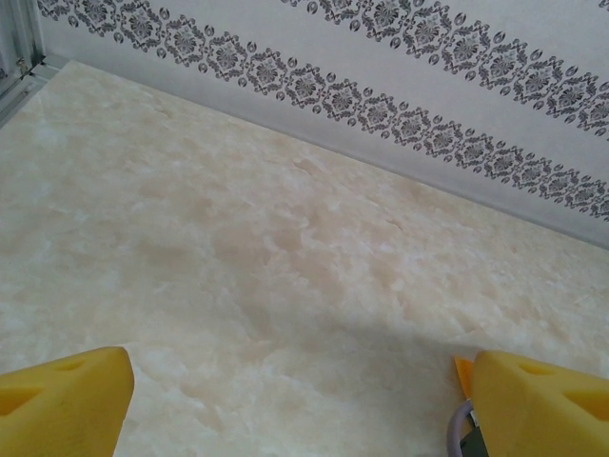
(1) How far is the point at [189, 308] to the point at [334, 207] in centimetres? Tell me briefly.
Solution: Just about 24.9 centimeters.
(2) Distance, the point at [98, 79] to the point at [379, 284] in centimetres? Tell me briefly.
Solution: Estimated: 47.8 centimeters.
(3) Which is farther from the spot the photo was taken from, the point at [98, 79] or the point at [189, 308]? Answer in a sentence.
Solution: The point at [98, 79] is deeper.
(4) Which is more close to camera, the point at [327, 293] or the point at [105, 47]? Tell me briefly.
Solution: The point at [327, 293], by the look of it.
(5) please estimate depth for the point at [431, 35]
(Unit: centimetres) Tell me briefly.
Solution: About 48.9 centimeters.
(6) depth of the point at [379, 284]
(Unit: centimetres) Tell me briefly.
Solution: Somewhere near 47.6 centimeters.
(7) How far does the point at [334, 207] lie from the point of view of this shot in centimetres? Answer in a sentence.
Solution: I'd estimate 53.0 centimeters.
